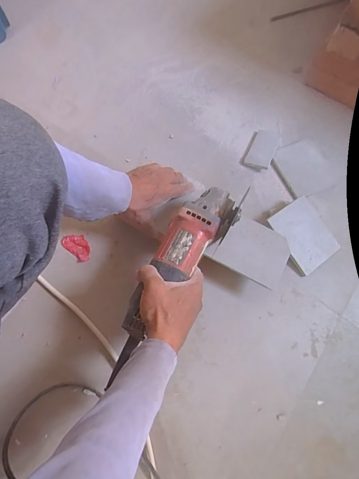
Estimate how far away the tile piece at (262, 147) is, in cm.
63.8
